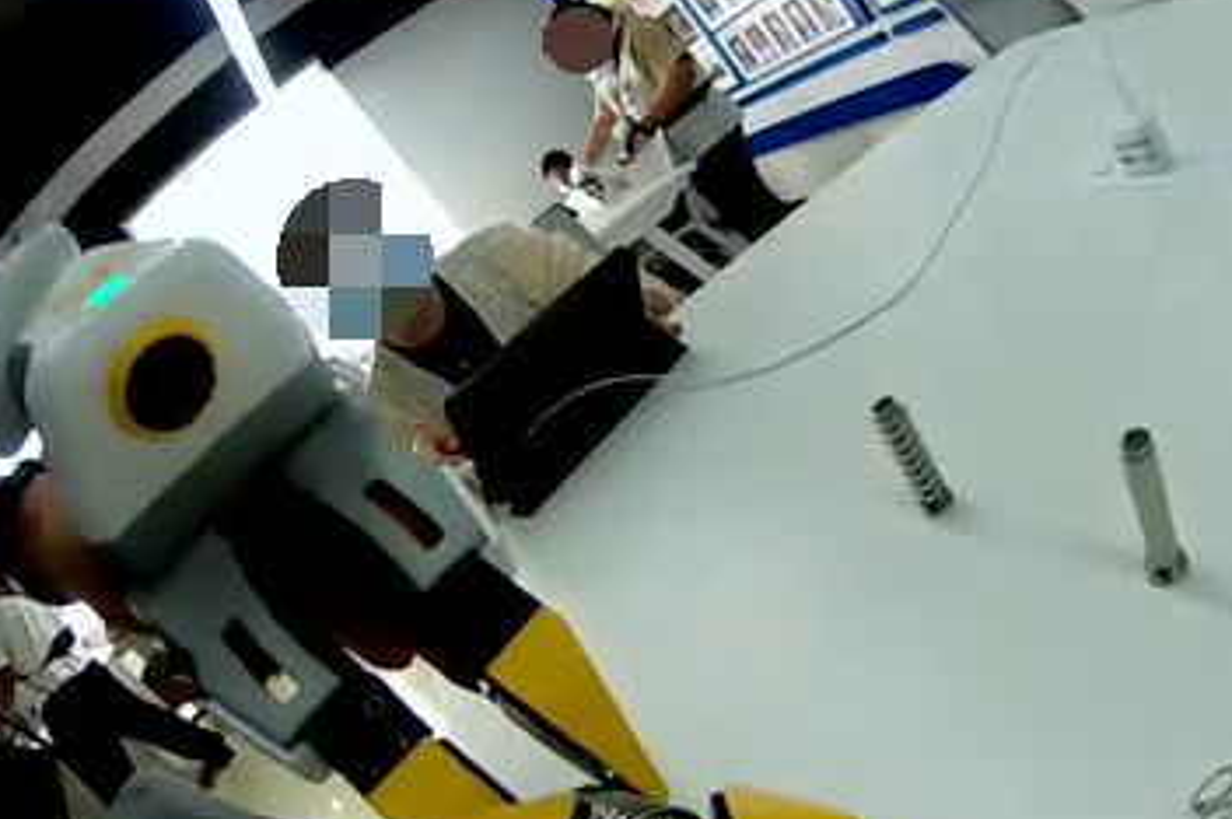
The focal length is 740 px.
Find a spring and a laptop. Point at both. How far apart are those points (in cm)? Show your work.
Spring: pixel (1219, 799), depth ≈ 13.4 cm
Laptop: pixel (565, 379), depth ≈ 64.7 cm
Gap across the image ≈ 27.3 cm
Depth gap = 64.7 - 13.4 = 51.3 cm
Straight-line distance = √(gap across the image² + depth gap²) = √(27.3² + 51.3²) = 58.1 cm
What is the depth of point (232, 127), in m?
3.813
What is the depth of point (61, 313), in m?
0.120
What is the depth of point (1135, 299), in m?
0.323
